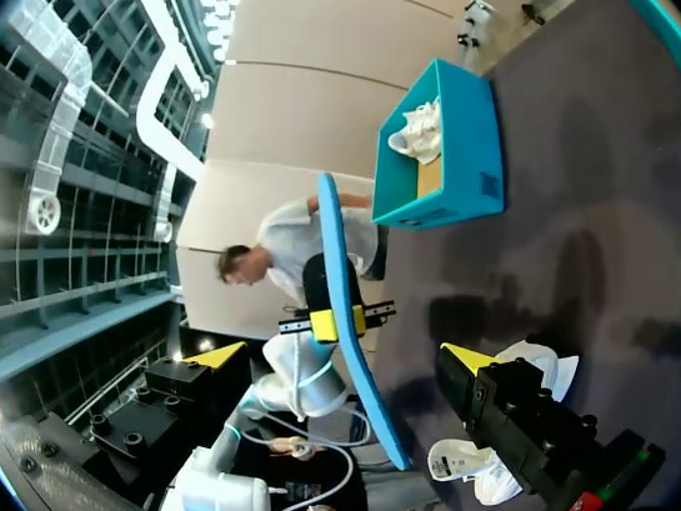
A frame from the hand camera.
- How much distance separates the camera from the spot at [541, 366]?
- 219 mm
- How much distance separates the camera from the spot at [200, 210]?
- 1588 mm
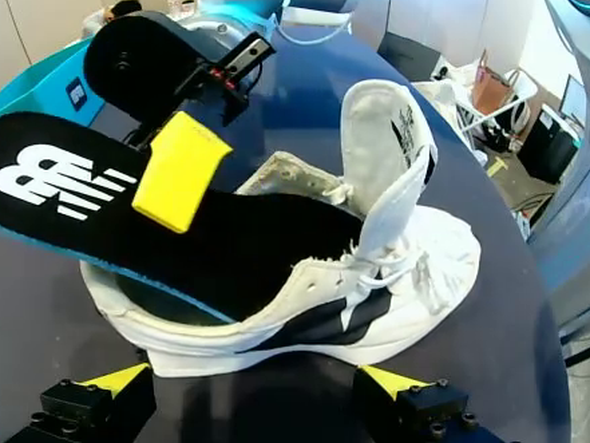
- How much distance separates the camera from the spot at [414, 89]?
- 517 mm
- How much distance separates the camera from the spot at [118, 42]?
- 119 mm
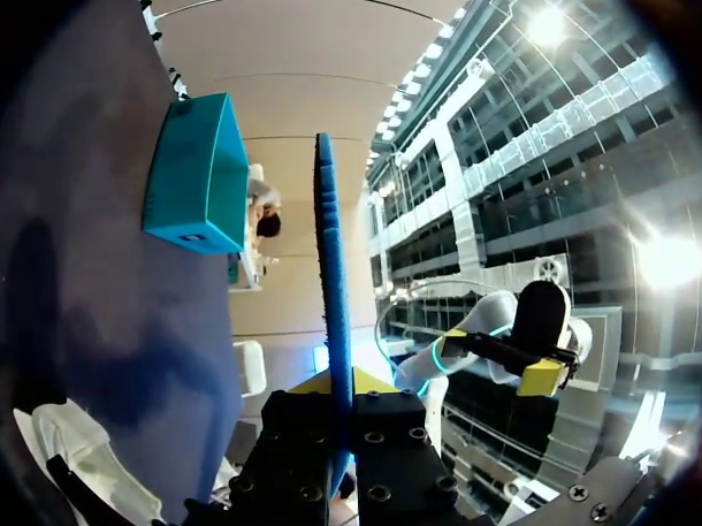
- How much distance separates the camera from the spot at [249, 97]?
- 1543 mm
- How much distance separates the camera from the spot at [479, 208]?
- 4795 mm
